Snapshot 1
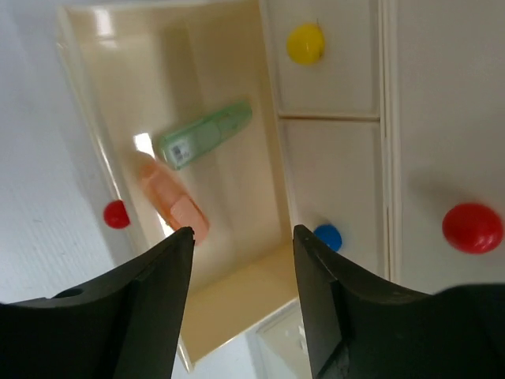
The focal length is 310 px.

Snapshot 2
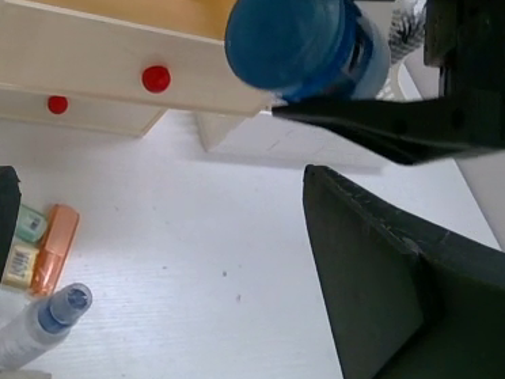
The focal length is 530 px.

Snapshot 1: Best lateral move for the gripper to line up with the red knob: right.
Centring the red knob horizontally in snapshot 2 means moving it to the right.
